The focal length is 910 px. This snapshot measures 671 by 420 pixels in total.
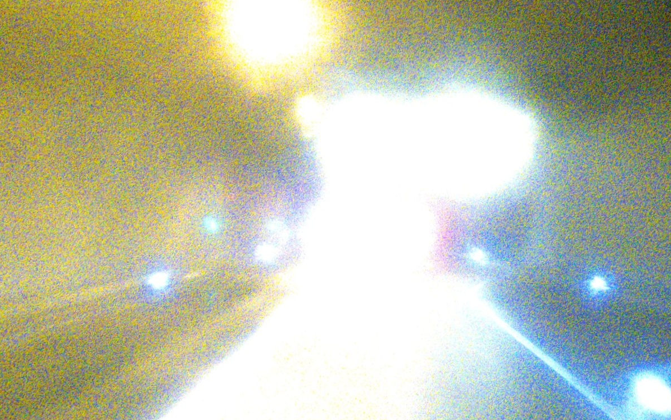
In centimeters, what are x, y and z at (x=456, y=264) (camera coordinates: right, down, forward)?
(505, 220, 3779)

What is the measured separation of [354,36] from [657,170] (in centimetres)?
1757

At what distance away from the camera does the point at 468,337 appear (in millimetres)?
37527

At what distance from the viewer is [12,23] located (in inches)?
623

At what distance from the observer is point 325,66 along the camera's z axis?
37632 mm

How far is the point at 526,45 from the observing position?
37000mm

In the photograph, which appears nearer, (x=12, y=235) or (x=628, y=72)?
(x=12, y=235)

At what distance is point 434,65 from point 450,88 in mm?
1133

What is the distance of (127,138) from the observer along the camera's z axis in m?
24.8

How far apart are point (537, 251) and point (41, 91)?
24338mm

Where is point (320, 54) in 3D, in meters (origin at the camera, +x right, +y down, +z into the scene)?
(-0.62, -6.07, 37.55)

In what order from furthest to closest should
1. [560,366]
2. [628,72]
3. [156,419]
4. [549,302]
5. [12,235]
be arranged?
[549,302] → [628,72] → [12,235] → [560,366] → [156,419]

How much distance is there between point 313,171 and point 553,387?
2940cm

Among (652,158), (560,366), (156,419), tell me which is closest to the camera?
(156,419)

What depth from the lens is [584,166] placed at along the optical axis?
121 feet

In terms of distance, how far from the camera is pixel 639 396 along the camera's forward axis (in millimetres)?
7616

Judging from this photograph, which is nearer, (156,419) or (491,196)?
(156,419)

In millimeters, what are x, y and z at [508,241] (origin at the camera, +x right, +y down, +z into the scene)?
(7253, 1263, 37670)

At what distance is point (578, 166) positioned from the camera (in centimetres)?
3701

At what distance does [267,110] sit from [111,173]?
14990 millimetres

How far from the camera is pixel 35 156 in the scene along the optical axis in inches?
712

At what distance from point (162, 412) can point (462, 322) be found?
31.1m

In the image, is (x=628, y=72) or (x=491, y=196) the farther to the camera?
(x=491, y=196)
